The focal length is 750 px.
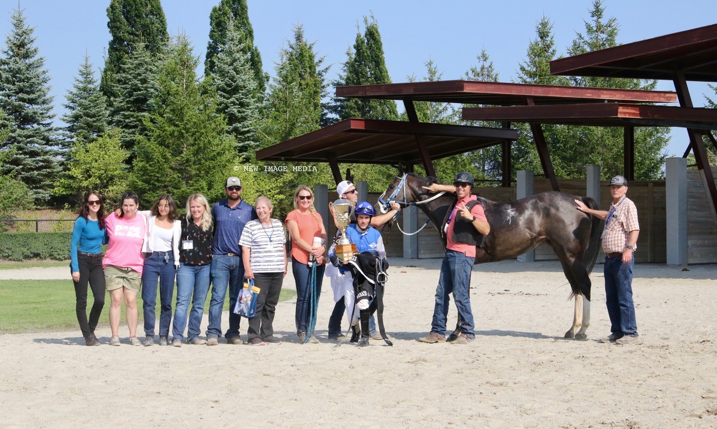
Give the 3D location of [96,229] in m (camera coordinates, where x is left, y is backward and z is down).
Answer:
(2.98, -8.56, 0.17)

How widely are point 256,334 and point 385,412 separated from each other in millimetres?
3453

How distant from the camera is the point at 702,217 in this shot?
18031 millimetres

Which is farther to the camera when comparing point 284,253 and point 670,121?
point 670,121

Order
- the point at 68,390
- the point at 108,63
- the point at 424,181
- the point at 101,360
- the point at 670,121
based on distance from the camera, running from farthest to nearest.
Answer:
the point at 108,63 → the point at 670,121 → the point at 424,181 → the point at 101,360 → the point at 68,390

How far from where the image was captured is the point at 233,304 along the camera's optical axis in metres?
8.62

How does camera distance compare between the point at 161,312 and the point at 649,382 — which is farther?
the point at 161,312

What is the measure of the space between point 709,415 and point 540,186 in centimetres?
1648

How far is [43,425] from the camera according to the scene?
17.0 ft

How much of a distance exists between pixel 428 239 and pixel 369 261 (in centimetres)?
1622

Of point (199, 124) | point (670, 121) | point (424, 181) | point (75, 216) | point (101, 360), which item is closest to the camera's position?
point (101, 360)

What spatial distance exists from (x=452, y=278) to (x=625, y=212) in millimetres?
2025

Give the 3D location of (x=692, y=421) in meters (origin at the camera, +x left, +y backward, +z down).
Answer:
(-2.25, -5.08, 1.40)

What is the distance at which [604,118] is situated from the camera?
15961 mm

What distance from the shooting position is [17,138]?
39.5 metres

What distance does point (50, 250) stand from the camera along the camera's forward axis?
1146 inches

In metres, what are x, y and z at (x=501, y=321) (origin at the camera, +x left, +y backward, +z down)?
(-1.98, -10.49, 1.49)

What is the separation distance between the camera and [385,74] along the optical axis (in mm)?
49594

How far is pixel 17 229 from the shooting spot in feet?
108

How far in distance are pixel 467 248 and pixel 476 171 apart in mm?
28668

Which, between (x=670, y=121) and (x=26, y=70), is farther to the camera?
(x=26, y=70)

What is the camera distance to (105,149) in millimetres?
39188

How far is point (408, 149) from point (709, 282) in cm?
1159
